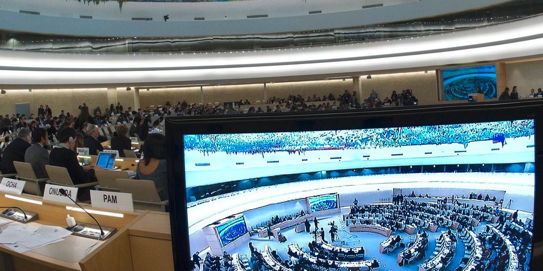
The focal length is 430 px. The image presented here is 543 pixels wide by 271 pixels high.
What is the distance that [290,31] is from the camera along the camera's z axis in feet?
68.3

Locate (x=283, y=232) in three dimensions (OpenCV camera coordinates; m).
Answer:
(0.04, 0.33, 1.42)

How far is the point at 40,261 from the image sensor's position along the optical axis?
223 centimetres

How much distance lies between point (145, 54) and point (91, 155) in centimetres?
1408

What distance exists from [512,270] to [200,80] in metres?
20.6

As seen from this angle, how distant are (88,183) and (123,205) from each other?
291cm

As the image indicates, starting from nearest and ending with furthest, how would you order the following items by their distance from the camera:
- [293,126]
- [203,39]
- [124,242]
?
[293,126], [124,242], [203,39]

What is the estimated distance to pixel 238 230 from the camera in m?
1.44

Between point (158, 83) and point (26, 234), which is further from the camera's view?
point (158, 83)

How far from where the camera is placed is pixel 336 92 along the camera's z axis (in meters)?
24.0

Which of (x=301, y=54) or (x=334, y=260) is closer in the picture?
(x=334, y=260)

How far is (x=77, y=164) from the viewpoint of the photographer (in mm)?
5176

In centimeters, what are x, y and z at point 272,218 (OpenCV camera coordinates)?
(1, 28, 143)

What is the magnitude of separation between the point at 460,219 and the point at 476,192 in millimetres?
100

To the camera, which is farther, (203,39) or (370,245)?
(203,39)

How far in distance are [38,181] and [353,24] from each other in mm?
17553

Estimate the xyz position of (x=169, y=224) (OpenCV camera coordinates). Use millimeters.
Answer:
(-473, 411, 1953)

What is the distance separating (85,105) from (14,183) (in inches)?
533

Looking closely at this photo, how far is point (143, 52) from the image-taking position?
2003 centimetres

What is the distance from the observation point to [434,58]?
1957cm

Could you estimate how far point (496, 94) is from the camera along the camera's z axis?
751 inches

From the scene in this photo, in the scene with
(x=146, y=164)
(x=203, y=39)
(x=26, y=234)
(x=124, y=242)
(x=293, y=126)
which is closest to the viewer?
(x=293, y=126)

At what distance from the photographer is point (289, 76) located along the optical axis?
2160 centimetres
